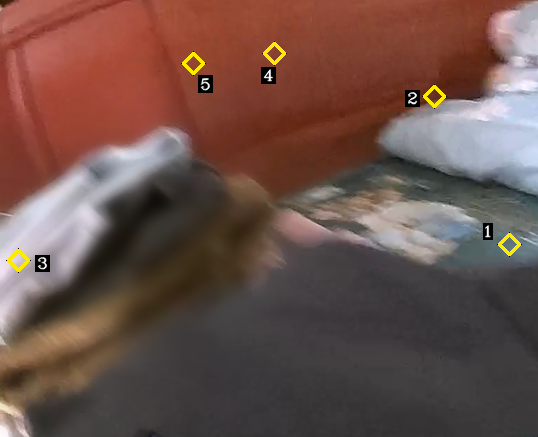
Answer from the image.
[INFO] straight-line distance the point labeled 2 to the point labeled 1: 65 cm
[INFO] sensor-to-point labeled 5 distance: 78 cm
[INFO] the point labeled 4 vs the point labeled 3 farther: The point labeled 4
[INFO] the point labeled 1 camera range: 44 cm
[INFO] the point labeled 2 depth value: 98 cm
